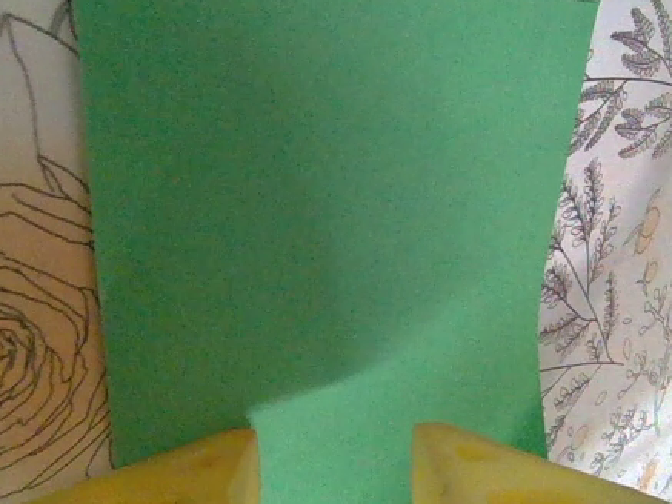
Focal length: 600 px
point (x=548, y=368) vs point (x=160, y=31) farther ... point (x=548, y=368)
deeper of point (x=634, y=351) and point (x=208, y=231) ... point (x=634, y=351)
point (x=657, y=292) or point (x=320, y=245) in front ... point (x=320, y=245)
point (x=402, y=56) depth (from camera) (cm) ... 8.5
